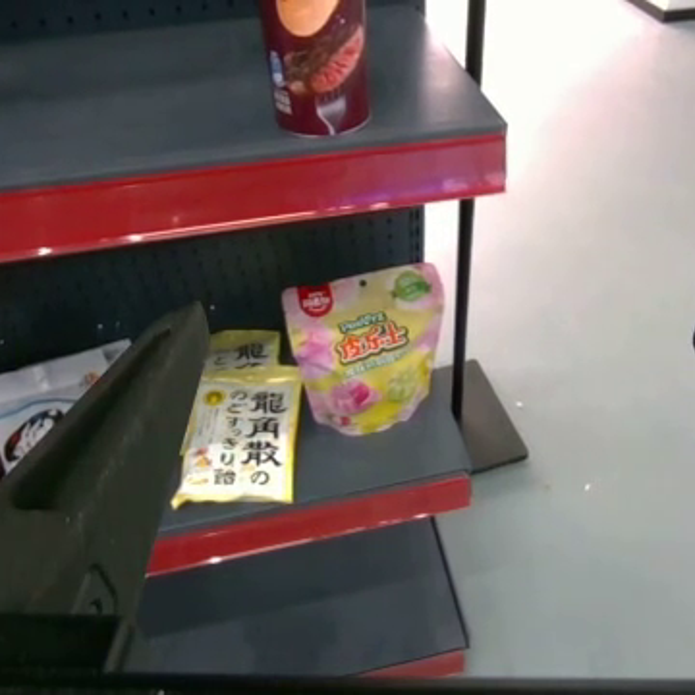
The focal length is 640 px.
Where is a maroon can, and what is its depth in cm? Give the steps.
Location: (313, 27)
Endpoints: (272, 68), (366, 64)
Apparent size = √((366 - 272)² + (68 - 64)²) = 94 px
Physical size ≈ 6.1 cm
Depth = focal length · physical size / apparent size = 640 · 6.1 / 94 = 41.5 cm
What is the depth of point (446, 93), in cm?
48.5
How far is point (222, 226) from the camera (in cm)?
41.9
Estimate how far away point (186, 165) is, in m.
0.404
